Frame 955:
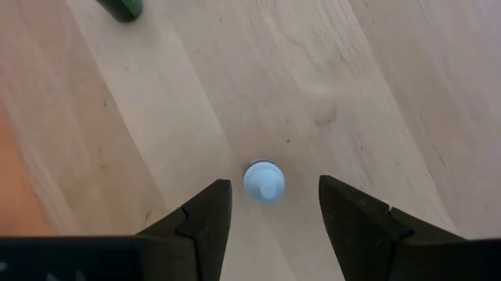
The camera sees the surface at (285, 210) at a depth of 0.13 m.
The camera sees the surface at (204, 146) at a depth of 0.13 m.
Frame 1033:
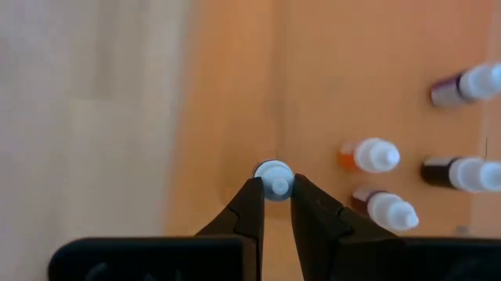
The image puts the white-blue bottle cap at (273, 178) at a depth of 0.10 m.
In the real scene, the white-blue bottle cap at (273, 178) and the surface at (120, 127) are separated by 0.10 m, point to point.
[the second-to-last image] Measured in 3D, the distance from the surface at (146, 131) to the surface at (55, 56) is 0.06 m.
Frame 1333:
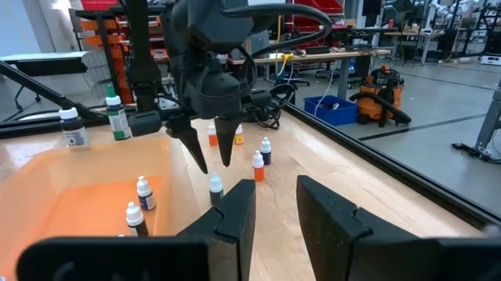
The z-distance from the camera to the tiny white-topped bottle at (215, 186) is 0.34 m.
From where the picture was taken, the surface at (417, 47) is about 4.79 m away.
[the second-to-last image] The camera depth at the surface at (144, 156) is 0.15 m.
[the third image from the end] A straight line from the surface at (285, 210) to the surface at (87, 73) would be 0.13 m long.
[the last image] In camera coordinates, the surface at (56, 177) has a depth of 0.38 m.
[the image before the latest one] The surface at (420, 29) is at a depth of 0.16 m.
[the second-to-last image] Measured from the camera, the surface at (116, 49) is 0.16 m away.
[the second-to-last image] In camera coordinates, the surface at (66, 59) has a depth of 0.16 m.
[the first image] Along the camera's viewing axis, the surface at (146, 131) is 0.13 m out.
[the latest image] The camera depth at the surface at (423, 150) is 2.12 m.
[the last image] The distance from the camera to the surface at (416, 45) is 4.77 m.
